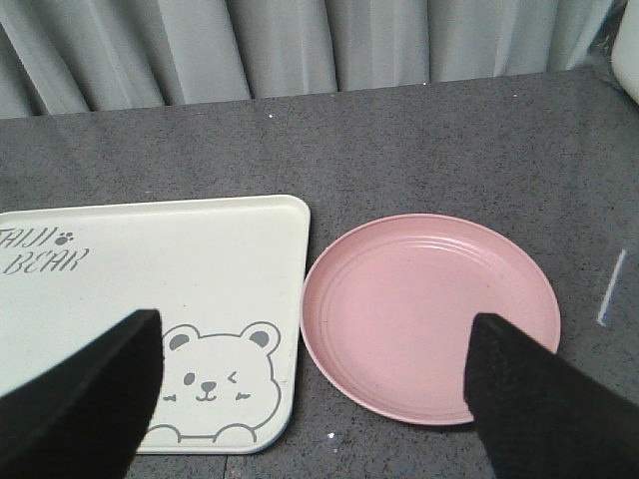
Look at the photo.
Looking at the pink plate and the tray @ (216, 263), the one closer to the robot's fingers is the pink plate.
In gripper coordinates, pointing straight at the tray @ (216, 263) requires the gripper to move down.
